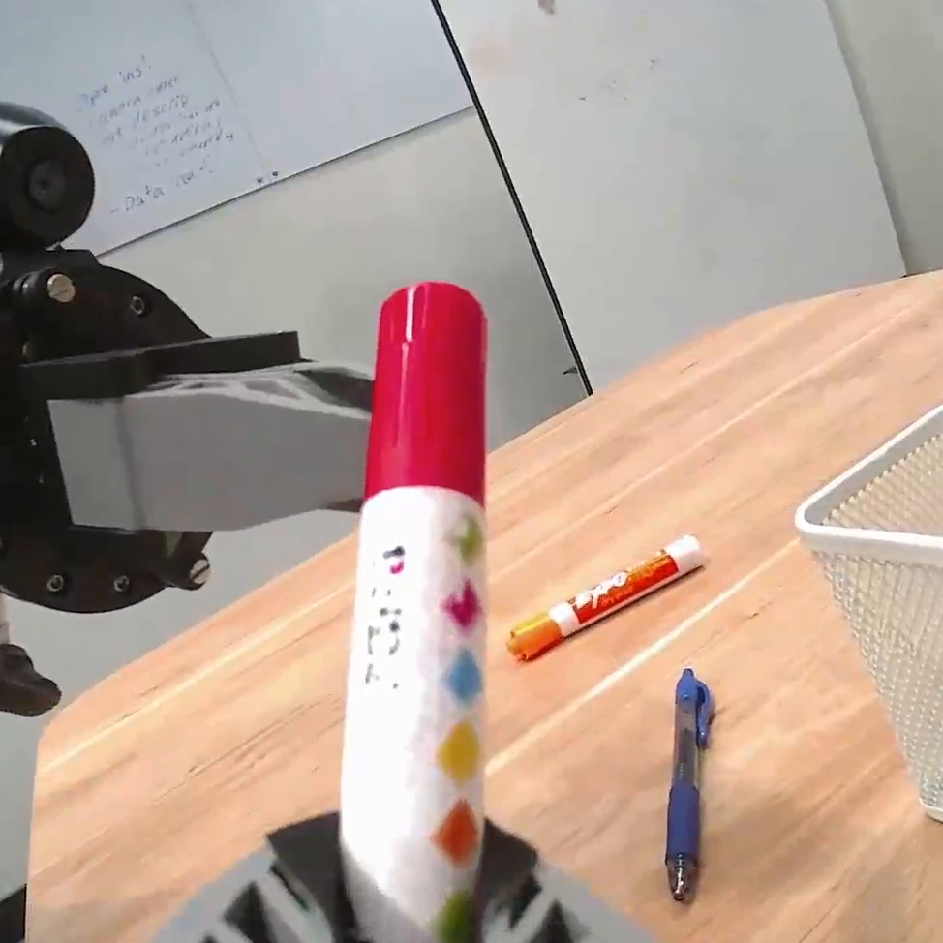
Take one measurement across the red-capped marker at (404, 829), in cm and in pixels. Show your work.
True span ≈ 1.8 cm
Endpoints: (338, 829), (486, 829)
Apparent span = 486 − 338 = 148 px
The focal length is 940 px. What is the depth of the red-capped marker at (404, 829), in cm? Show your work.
Distance from the camera = focal length × true span ÷ apparent span = 940 × 1.8 ÷ 148 = 11.4 cm
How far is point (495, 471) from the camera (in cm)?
90.8
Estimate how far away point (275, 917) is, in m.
0.097
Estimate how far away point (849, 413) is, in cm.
64.2
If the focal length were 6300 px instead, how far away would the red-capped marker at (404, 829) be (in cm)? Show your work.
Distance from the camera = focal length × true span ÷ apparent span = 6300 × 1.8 ÷ 148 = 76.6 cm
